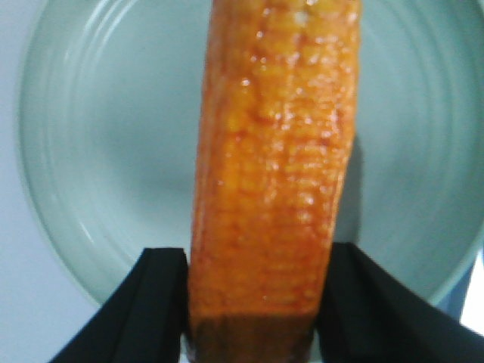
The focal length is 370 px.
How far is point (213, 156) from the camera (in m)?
0.08
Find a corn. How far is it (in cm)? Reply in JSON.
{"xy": [280, 98], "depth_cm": 7.8}
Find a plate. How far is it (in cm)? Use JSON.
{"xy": [110, 100], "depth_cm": 17.9}
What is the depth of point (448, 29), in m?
0.14
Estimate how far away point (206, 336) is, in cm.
9.0
